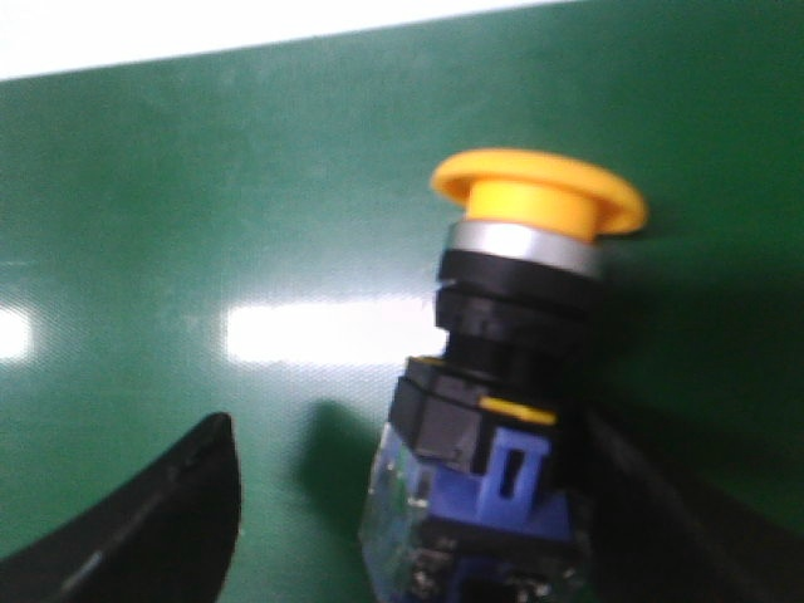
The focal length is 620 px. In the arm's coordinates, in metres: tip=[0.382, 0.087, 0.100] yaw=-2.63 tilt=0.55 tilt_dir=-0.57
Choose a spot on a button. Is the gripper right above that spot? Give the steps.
Button: at (503, 402)
Spot straight below the gripper: (413, 456)
Error right in the image ≈ 0.020 m
Error up in the image ≈ 0.012 m
Image right, in the arm's axes = (cos(yaw), sin(yaw)) = (cos(-2.63), sin(-2.63)) = (-0.872, -0.490)
Image up, in the arm's axes = (-sin(yaw), cos(yaw)) = (0.490, -0.872)
Move = error right × image right + error up × image up = 0.020 × (-0.872, -0.490) + 0.012 × (0.490, -0.872) = (-0.012, -0.020) m
Goal = tip + move = (0.382, 0.087) + (-0.012, -0.020) = (0.370, 0.067) m
Distance to move = √((-0.012)² + (-0.020)²) = 0.023 m
Lined up (within 0.02 m)? 0.023 ≥ 0.02, so no
